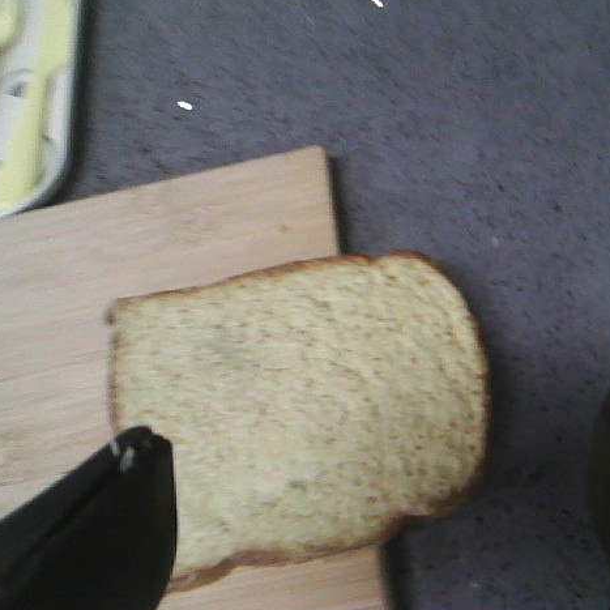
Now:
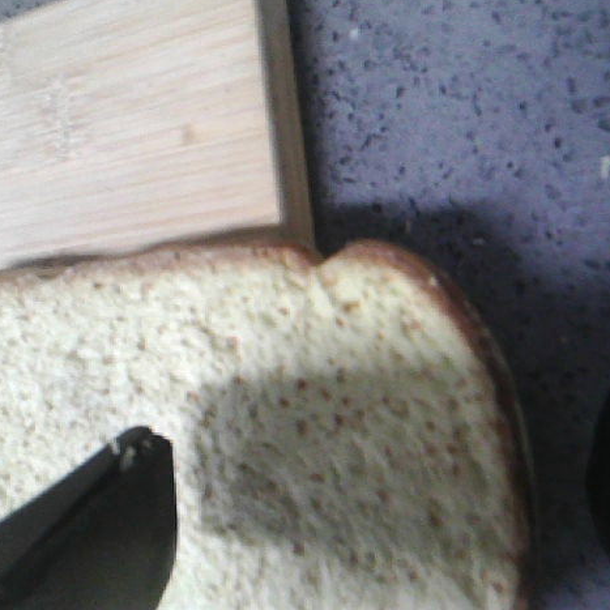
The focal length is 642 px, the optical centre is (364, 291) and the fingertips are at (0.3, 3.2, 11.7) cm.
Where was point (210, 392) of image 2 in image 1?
[313, 328]
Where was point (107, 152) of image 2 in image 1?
[229, 240]
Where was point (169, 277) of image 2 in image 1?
[290, 275]
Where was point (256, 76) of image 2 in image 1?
[327, 201]
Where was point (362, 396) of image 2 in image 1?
[400, 316]
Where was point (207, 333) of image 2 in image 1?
[312, 300]
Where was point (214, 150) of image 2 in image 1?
[300, 234]
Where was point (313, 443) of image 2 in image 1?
[375, 342]
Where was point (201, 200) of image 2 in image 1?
[293, 255]
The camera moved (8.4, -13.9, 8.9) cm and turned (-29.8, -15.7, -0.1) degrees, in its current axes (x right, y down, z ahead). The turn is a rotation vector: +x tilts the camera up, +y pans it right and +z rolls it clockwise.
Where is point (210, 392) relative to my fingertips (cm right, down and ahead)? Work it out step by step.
In image 1: (313, 328)
Lens distortion: small
Without the rotation = (313, 328) rotated by (29.8, 15.7, 0.1) degrees = (500, -34)
Shift in y = -34 − 392 = -426 px
Pixels from centre = -34 − 291 = -325 px
Depth = (focal length × move down − pixels from centre × move ahead) / shift = (642 × (-13.9) − (-325) × 8.9) / (-426) = (-8923.8 − (-2892.5)) / (-426) = -6031.3 / (-426) = 14.2 cm
Right of the camera = (x − centre x) × depth / focal length = (210 − 364) × 14.2 / 642 = -3.4 cm
Down from the camera = (y − centre y) × depth / focal length = (392 − 291) × 14.2 / 642 = 2.2 cm
Offset = (right, down, depth) − fingertips = (-3.4, 2.2, 14.2) − (0.3, 3.2, 11.7) = (-3.7, -1.0, 2.5) cm
Between the fingers? no
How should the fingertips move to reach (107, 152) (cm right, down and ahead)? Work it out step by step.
In image 1: (229, 240)
Lens distortion: small
Without the rotation = (229, 240) rotated by (29.8, 15.7, 0.1) degrees = (403, -144)
Shift in x = 403 − 107 = 296 px
Pixels from centre = 403 − 364 = 39 px
Depth = (focal length × move right − pixels from centre × move ahead) / shift = (642 × 8.4 − 39 × 8.9) / 296 = (5392.8 − 347.1) / 296 = 5045.7 / 296 = 17.0 cm
Right of the camera = (x − centre x) × depth / focal length = (107 − 364) × 17.0 / 642 = -6.8 cm
Down from the camera = (y − centre y) × depth / focal length = (152 − 291) × 17.0 / 642 = -3.7 cm
Offset = (right, down, depth) − fingertips = (-6.8, -3.7, 17.0) − (0.3, 3.2, 11.7) = (-7.1, -6.9, 5.3) cm
Between the fingers? no
